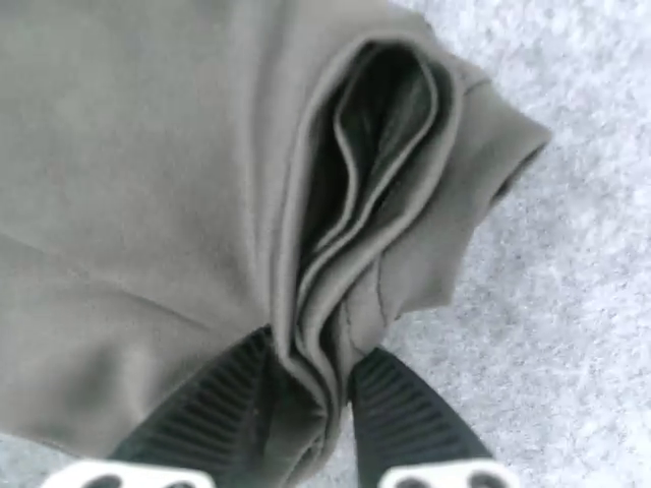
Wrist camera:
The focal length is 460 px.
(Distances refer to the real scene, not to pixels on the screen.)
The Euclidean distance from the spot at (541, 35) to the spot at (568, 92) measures 2 centimetres.
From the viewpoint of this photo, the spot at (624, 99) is 16 centimetres away.
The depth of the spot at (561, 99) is 15 centimetres.
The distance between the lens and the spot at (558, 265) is 18 centimetres.
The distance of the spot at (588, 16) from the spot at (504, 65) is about 3 centimetres.
